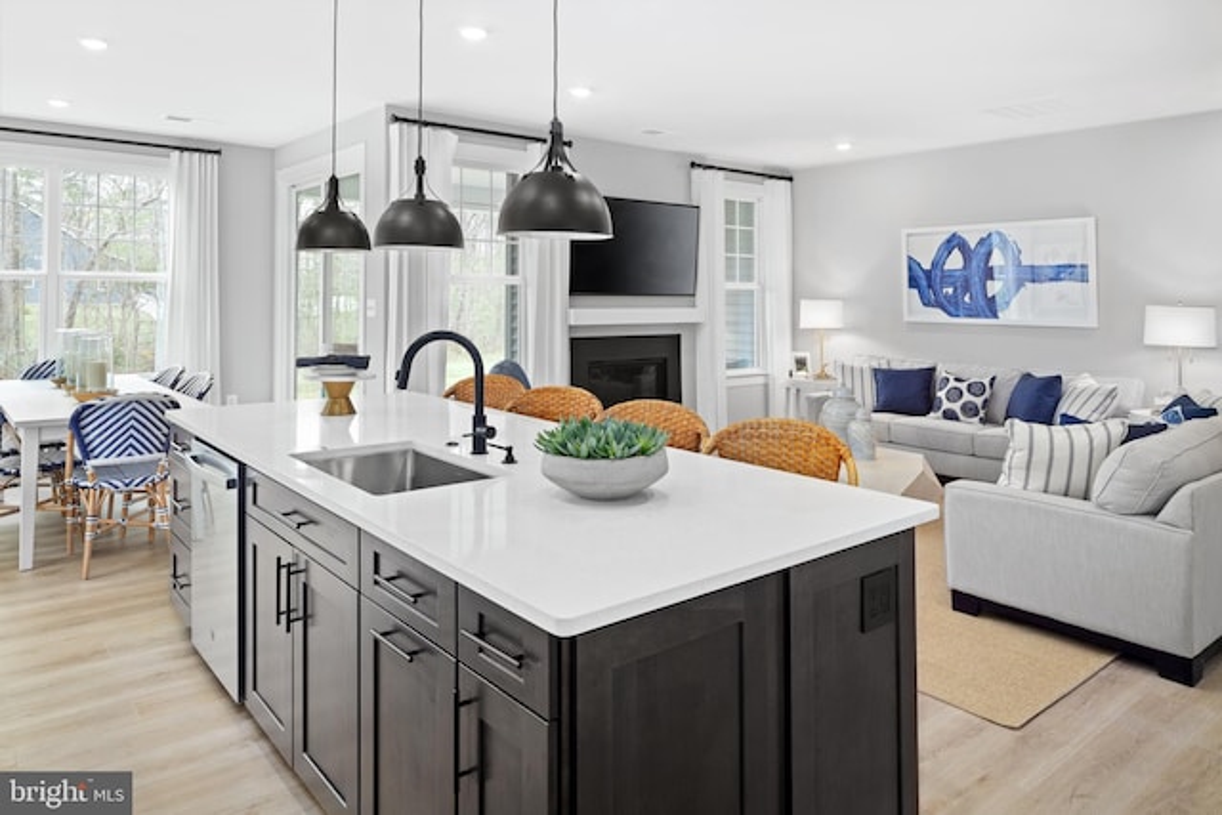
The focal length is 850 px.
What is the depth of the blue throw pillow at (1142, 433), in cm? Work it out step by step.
Edges: (1121, 441), (1167, 426)
Actual size ~ 19.2 cm
Size in the image = sqrt((1167 - 1121)**2 + (441 - 426)**2) = 48 px
Depth = focal length * actual size / size in the image = 850 * 19.2 / 48 = 340.0 cm
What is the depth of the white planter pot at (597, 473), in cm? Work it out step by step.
Edges: (541, 472), (669, 467)
Actual size ~ 28.4 cm
Size in the image = sqrt((669 - 541)**2 + (472 - 467)**2) = 128 px
Depth = focal length * actual size / size in the image = 850 * 28.4 / 128 = 188.6 cm
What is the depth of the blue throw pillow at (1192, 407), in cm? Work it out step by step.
Edges: (1159, 418), (1217, 407)
Actual size ~ 27.4 cm
Size in the image = sqrt((1217 - 1159)**2 + (418 - 407)**2) = 59 px
Depth = focal length * actual size / size in the image = 850 * 27.4 / 59 = 394.7 cm
